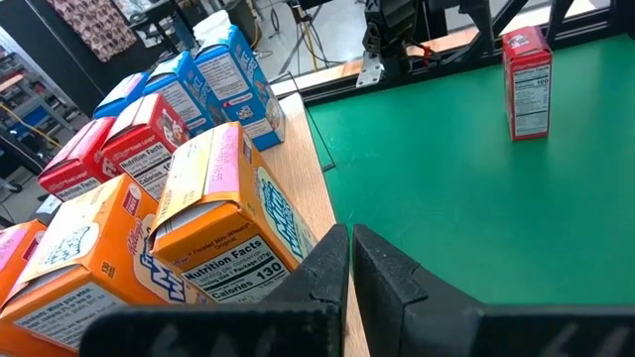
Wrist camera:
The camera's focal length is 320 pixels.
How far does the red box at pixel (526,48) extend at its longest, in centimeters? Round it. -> Lengthwise, the red box at pixel (526,48) comes in at around 14 cm.
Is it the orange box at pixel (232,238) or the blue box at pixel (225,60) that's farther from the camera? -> Between the orange box at pixel (232,238) and the blue box at pixel (225,60), the more distant from the lens is the blue box.
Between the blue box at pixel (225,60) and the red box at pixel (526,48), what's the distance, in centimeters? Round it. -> distance from the blue box at pixel (225,60) to the red box at pixel (526,48) is roughly 33 cm
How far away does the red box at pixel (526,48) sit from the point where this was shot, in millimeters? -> The camera sees the red box at pixel (526,48) at a depth of 365 mm.
